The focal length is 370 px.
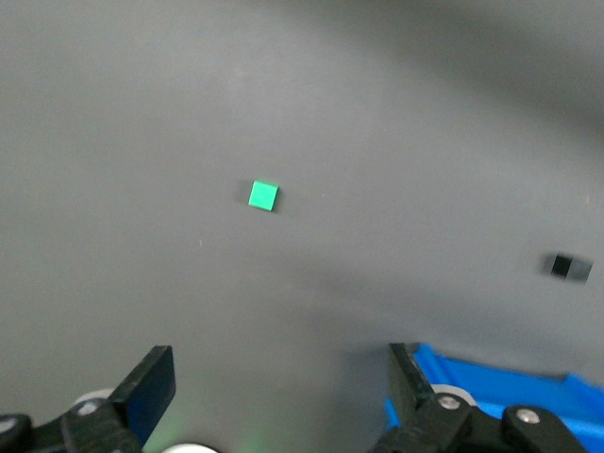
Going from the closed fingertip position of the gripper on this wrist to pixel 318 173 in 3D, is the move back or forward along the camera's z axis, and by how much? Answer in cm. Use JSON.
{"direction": "forward", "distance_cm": 40.7}

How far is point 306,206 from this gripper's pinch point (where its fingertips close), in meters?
0.429

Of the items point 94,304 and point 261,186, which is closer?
point 261,186

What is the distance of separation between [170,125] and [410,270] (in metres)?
0.443

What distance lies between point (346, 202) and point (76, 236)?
441mm

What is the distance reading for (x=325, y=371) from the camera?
637 millimetres

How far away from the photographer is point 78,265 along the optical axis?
0.600m

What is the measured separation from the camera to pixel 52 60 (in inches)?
21.20

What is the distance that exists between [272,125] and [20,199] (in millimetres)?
420

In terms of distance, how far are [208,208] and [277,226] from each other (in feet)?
0.376

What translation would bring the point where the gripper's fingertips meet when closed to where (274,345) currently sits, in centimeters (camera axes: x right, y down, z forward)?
(-4.3, 13.6, 46.4)

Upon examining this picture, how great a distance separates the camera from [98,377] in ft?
2.100

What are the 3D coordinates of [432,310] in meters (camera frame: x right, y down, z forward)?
(0.215, 0.134, 0.615)

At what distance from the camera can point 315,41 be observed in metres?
0.533

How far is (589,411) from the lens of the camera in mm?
546

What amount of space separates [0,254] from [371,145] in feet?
2.057

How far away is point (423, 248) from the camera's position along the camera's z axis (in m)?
0.594

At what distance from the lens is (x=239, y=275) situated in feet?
1.980

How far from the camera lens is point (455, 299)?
61.1 cm

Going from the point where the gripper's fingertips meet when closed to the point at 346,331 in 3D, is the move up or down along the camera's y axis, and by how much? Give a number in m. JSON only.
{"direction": "down", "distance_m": 0.110}

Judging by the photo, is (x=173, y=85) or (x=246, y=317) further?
(x=246, y=317)

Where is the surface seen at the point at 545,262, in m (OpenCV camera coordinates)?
(0.397, 0.053, 0.599)

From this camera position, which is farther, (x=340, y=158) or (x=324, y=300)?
(x=324, y=300)

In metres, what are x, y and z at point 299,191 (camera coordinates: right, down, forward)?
(-0.008, -0.062, 0.577)

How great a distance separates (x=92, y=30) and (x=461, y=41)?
543mm
